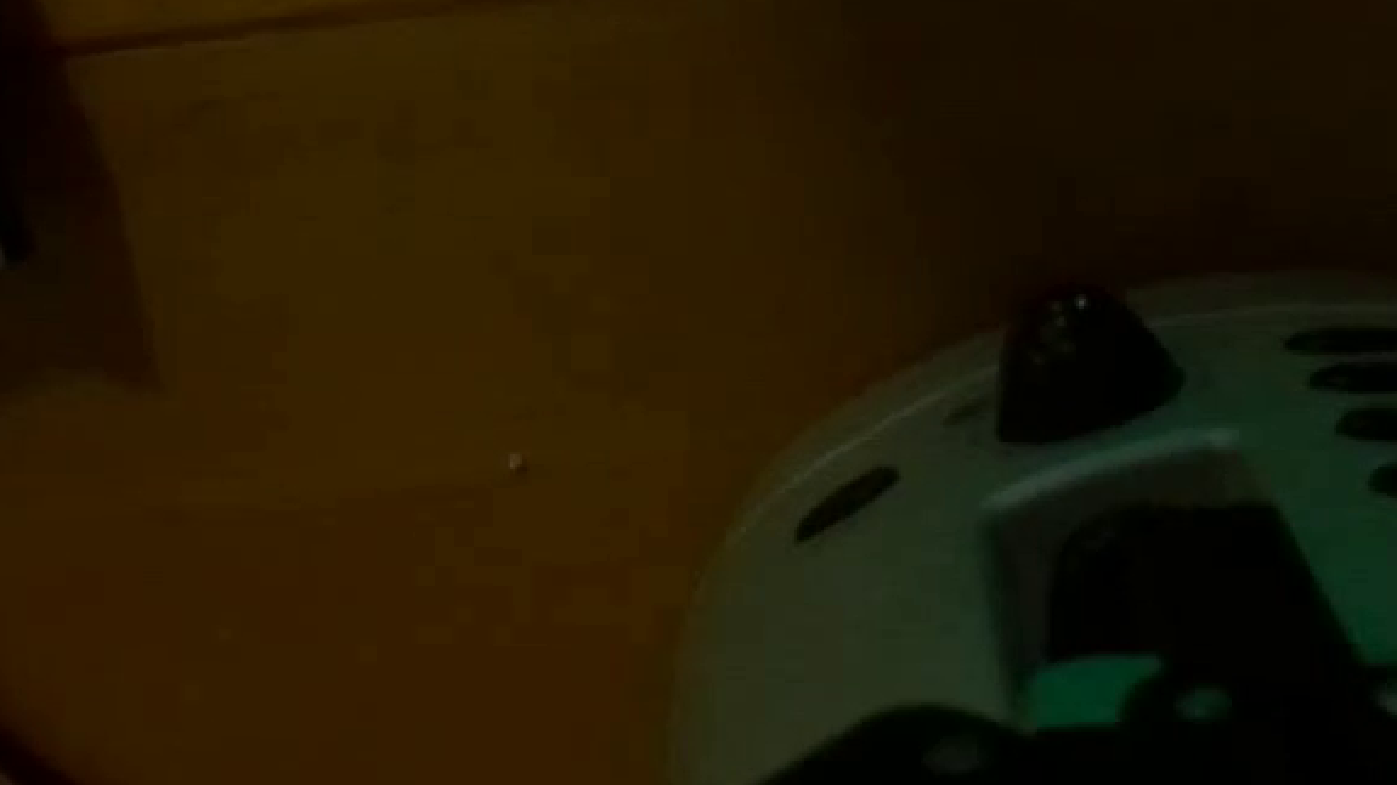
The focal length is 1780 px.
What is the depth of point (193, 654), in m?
0.316
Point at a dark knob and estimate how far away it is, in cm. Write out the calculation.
Pixel: (1079, 375)
Endpoints: (999, 364), (1174, 364)
Apparent size = 1174 - 999 = 175 px
Physical size ≈ 2.2 cm
Depth = focal length * physical size / apparent size = 1780 * 2.2 / 175 = 22.4 cm
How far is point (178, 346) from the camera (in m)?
0.298
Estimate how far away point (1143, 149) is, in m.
0.286
